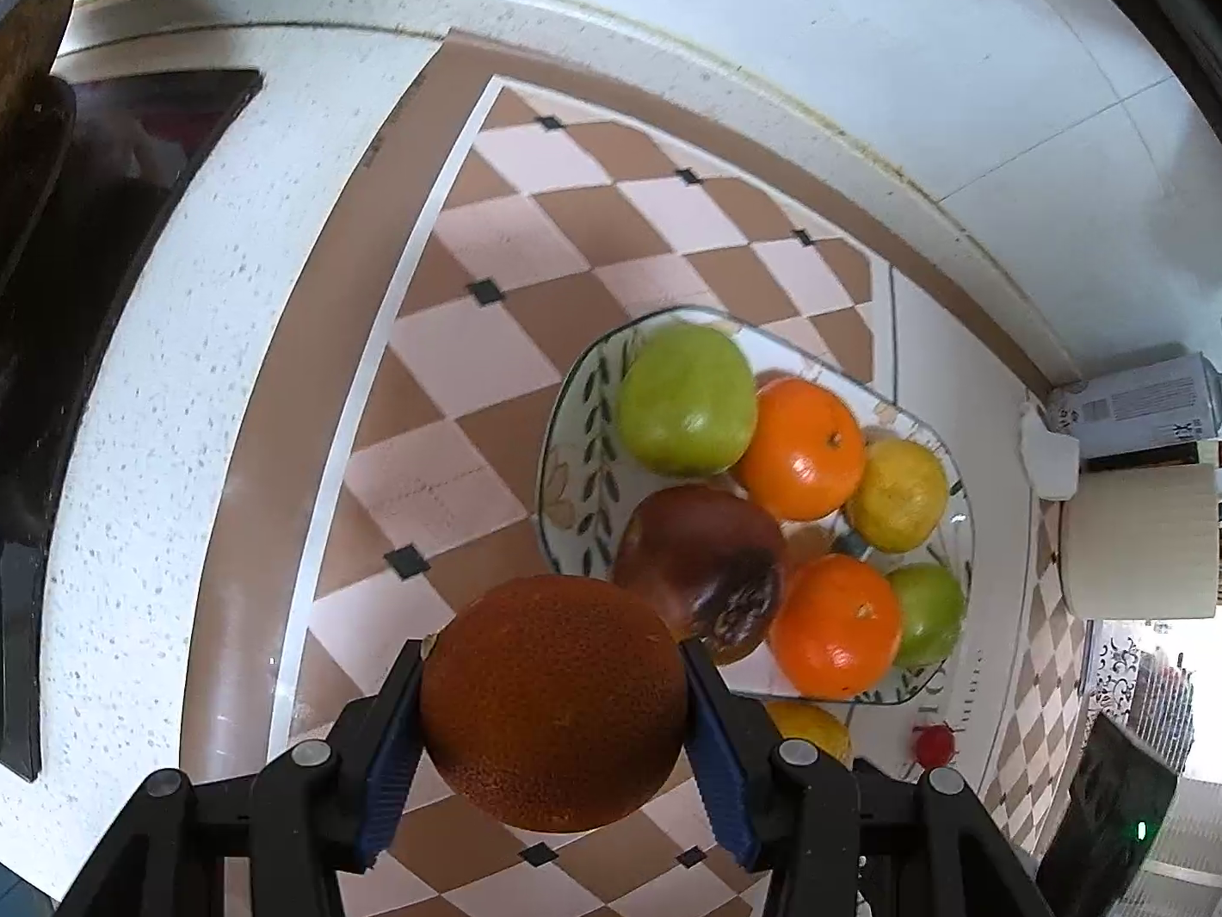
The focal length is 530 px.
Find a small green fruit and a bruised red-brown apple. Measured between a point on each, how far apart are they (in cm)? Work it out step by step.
Small green fruit: pixel (928, 612), depth: about 19.9 cm
Bruised red-brown apple: pixel (698, 552), depth: about 15.8 cm
Gap across the image: about 13.8 cm
Depth gap = 19.9 - 15.8 = 4.1 cm
Straight-line distance = sqrt(gap across the image^2 + depth gap^2) = sqrt(13.8^2 + 4.1^2) = 14.4 cm
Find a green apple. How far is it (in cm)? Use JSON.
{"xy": [687, 399], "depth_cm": 17.3}
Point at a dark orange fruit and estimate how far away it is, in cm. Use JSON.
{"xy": [553, 703], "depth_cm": 8.4}
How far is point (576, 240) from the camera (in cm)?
22.6
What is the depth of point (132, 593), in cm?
16.9
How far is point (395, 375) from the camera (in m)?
0.202
